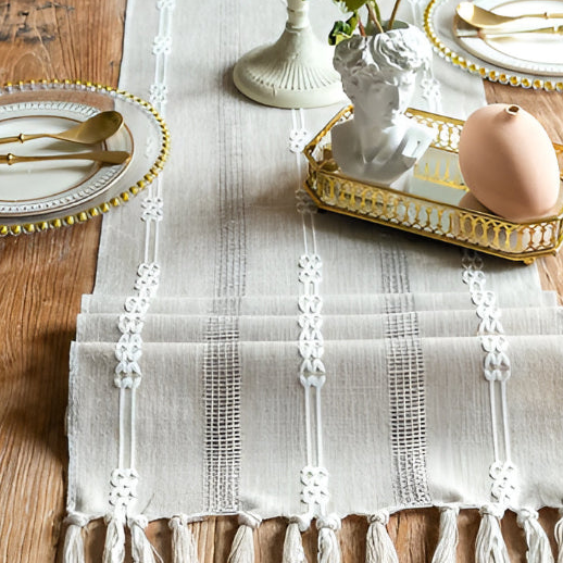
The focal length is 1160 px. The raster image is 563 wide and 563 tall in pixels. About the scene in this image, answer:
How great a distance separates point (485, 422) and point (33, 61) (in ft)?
2.21

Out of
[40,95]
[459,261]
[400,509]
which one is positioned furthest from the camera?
[40,95]

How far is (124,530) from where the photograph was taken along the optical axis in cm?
77

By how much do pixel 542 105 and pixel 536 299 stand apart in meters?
0.32

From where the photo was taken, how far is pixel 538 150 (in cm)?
93

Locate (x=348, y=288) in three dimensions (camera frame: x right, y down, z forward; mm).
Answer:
(53, 6, 921)

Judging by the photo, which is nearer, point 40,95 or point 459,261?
point 459,261

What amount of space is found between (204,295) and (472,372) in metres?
0.23

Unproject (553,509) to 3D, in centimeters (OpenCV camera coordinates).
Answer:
(18, 15, 77)

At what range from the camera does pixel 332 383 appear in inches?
32.5

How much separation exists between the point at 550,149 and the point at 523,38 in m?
0.32

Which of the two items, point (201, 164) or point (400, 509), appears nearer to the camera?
point (400, 509)

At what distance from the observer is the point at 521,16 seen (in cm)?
123

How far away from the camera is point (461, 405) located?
2.68 ft

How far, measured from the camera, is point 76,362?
2.74 feet

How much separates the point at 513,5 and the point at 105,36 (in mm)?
445

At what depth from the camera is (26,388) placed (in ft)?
2.83

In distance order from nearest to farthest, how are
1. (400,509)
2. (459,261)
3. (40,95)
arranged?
1. (400,509)
2. (459,261)
3. (40,95)

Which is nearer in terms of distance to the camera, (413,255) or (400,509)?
(400,509)

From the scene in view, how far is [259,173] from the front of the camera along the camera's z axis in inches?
41.8

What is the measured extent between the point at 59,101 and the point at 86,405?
1.40 feet

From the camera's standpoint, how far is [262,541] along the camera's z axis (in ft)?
2.50

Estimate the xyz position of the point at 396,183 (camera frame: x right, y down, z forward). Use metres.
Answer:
(0.10, -0.08, 1.00)
